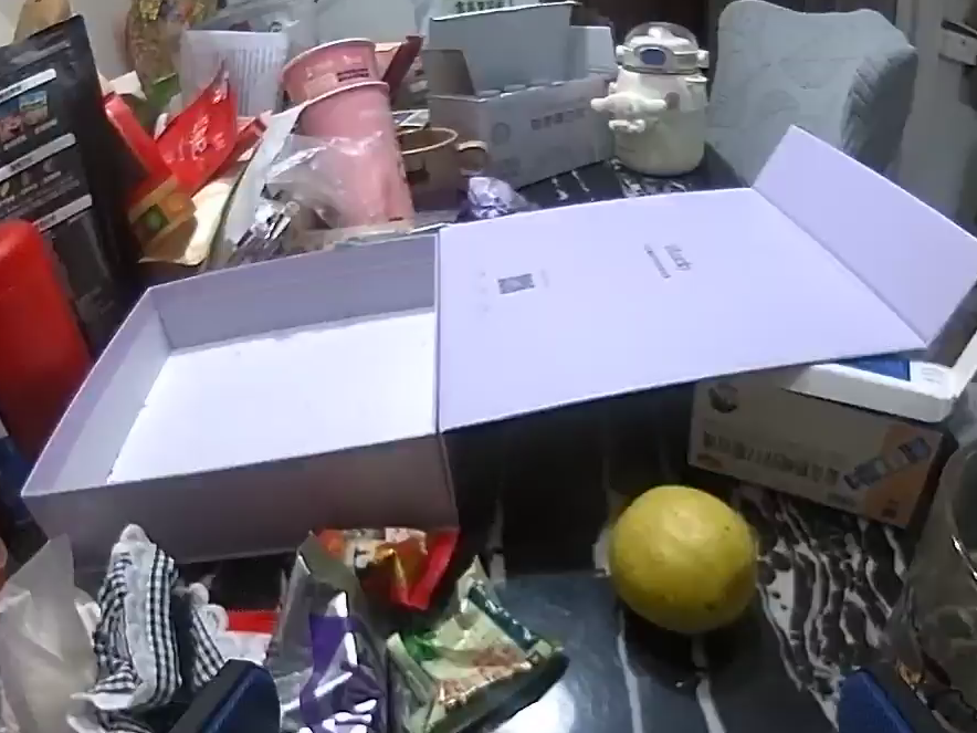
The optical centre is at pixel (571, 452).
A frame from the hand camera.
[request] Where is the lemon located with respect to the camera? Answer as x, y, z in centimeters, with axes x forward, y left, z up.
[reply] [23.7, -4.3, -3.2]
